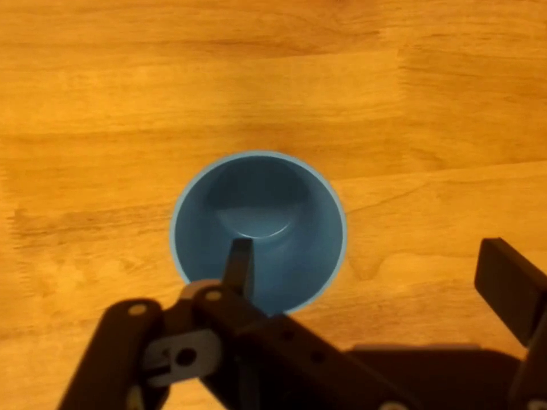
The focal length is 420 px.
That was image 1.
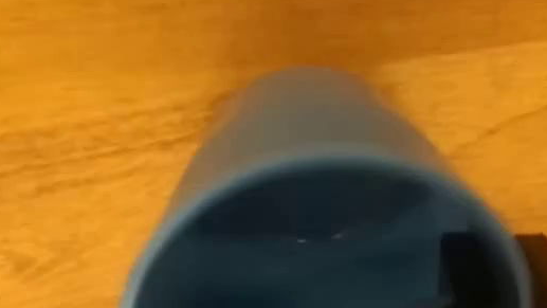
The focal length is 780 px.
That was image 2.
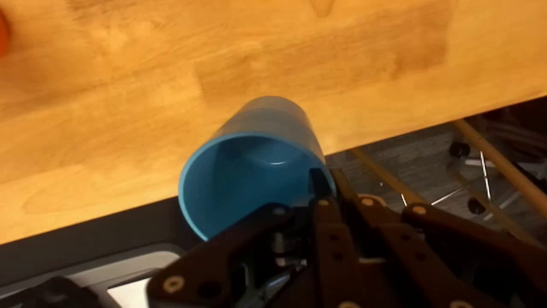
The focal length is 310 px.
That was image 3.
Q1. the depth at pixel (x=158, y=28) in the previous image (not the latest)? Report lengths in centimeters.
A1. Roughly 21.8 centimeters.

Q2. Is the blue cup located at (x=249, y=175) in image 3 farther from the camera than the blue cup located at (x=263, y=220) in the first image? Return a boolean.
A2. False

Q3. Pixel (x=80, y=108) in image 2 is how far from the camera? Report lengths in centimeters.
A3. Roughly 22.4 centimeters.

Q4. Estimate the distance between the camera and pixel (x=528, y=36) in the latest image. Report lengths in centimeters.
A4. Roughly 35.1 centimeters.

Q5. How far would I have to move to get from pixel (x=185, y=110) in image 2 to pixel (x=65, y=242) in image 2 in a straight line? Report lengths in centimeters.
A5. Roughly 5.3 centimeters.

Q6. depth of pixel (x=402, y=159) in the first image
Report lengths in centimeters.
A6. Roughly 26.6 centimeters.

